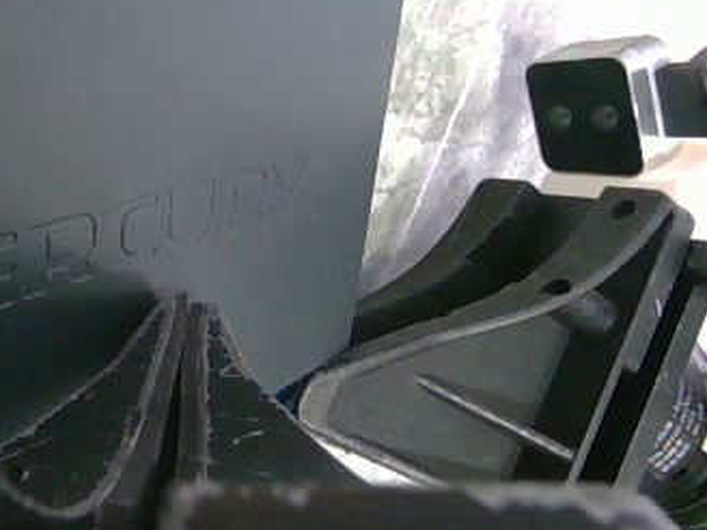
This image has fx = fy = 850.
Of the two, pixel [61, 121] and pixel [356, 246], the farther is pixel [356, 246].
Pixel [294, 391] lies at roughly 20.6 centimetres from the camera.
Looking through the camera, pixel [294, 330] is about 19.3 centimetres away.
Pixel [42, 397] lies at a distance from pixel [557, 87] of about 22.0 centimetres.
